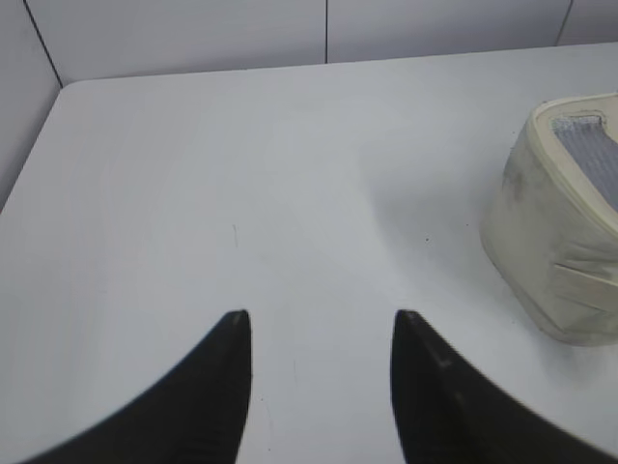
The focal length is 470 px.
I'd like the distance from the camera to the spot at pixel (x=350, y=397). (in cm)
36.1cm.
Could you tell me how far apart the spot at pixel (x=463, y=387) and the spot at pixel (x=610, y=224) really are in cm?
28.5cm.
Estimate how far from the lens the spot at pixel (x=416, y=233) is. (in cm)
47.8cm.
